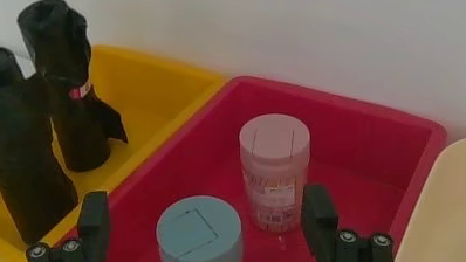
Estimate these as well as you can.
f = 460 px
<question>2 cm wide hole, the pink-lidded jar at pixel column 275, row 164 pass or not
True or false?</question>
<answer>false</answer>
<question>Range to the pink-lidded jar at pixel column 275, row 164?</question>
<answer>31.1 cm</answer>
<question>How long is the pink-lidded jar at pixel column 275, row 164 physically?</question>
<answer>9.0 cm</answer>
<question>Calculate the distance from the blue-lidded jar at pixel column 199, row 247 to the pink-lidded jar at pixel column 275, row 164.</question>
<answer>8.7 cm</answer>
